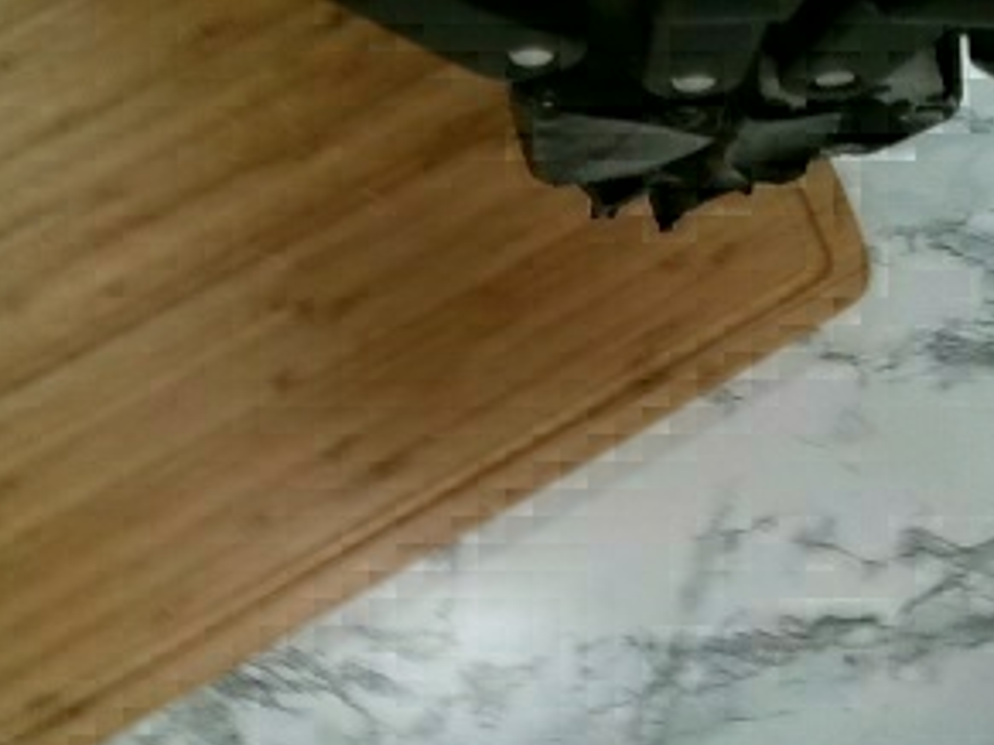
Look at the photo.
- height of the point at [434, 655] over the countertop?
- Its height is 0.0 cm.
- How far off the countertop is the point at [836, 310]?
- It's 1.5 cm up.
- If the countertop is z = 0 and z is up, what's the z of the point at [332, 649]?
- Its height is 0.0 cm.
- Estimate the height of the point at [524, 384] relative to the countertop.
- Its height is 1.5 cm.
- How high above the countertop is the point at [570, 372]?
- Its height is 1.6 cm.
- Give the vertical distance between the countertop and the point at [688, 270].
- It's 1.6 cm up.
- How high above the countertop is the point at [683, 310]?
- It's 1.6 cm up.
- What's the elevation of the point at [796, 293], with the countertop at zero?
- It's 1.5 cm up.
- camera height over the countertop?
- The camera is at 42.4 cm.
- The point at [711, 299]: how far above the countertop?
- Its height is 1.6 cm.
